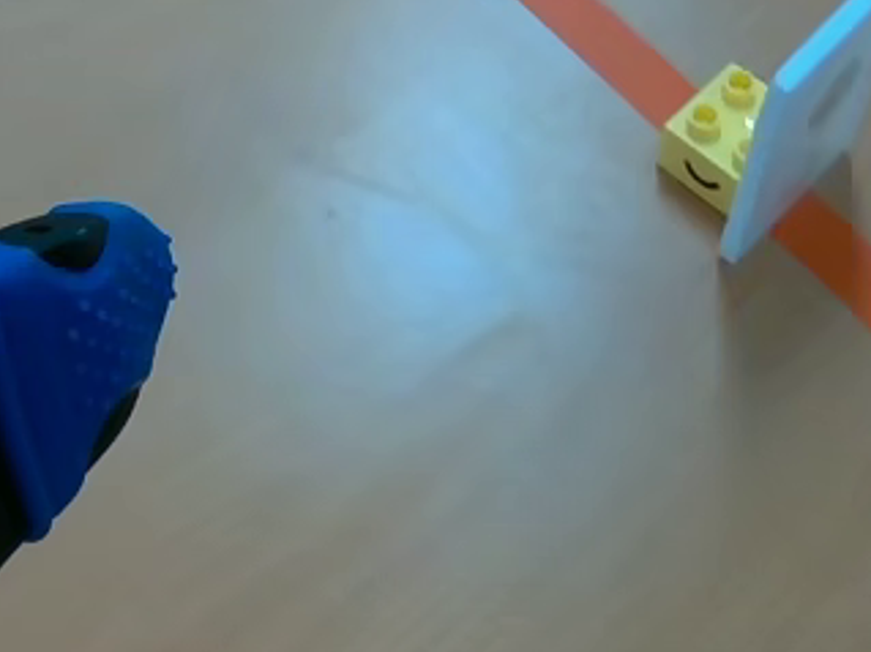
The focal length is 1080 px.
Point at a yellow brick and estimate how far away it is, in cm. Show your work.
Position in the image: (705, 140)
Endpoints: (689, 190), (730, 66)
Apparent size = sqrt((730 - 689)^2 + (190 - 66)^2) = 131 px
Physical size ≈ 3.6 cm
Distance = focal length * physical size / apparent size = 1080 * 3.6 / 131 = 29.7 cm
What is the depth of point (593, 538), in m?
0.254
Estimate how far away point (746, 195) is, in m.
0.263
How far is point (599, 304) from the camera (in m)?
0.283
